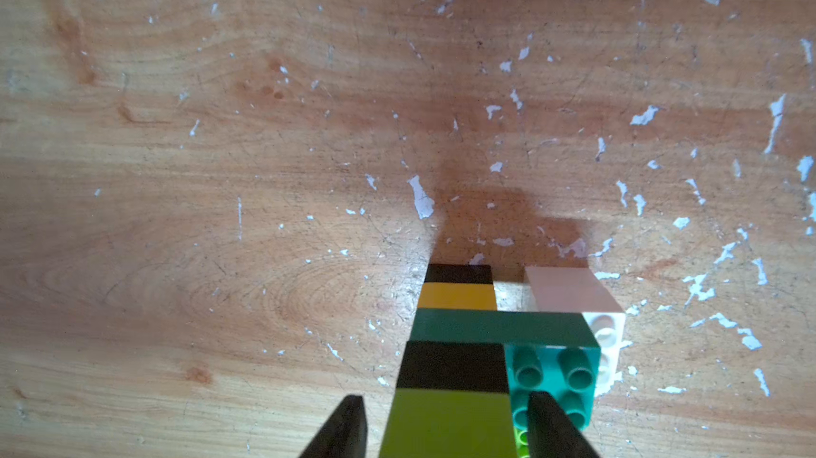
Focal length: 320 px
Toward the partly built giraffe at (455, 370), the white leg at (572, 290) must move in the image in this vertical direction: down.
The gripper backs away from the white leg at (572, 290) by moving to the left.
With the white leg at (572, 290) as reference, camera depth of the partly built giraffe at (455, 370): closer.
